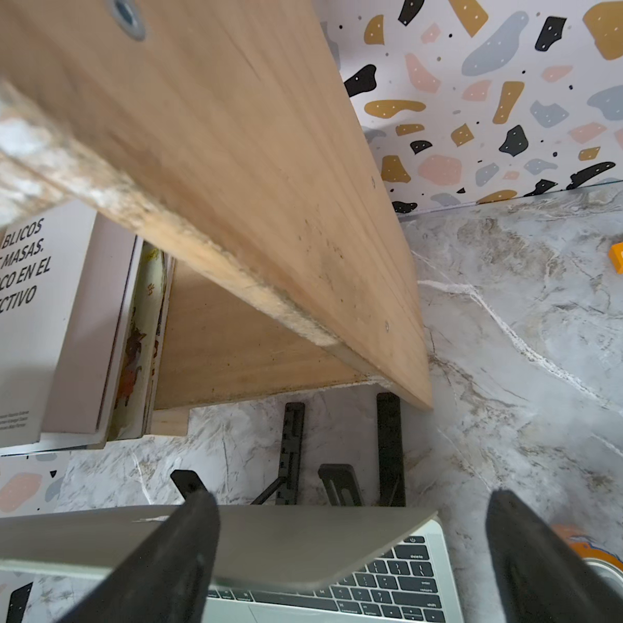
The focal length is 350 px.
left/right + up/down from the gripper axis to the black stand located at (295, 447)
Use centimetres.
left by 8.2, then down by 27.5
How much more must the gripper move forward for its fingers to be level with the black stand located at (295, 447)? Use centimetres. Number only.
27.7
